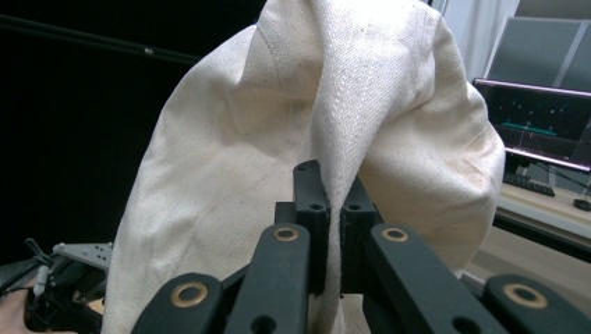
| camera depth of the point at (x=179, y=56) | 106.2 cm. |
| greater camera distance (the point at (x=336, y=73), the point at (x=264, y=267)) | The point at (x=336, y=73). |
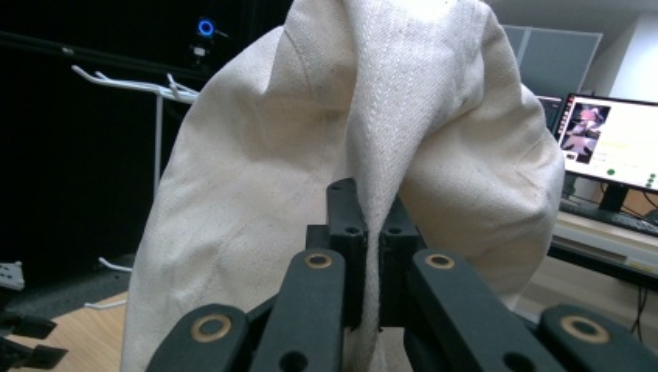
| camera depth of the point at (x=637, y=36) | 175.8 cm. |
| greater camera distance (the point at (x=312, y=281), the point at (x=579, y=188)) | The point at (x=579, y=188). |
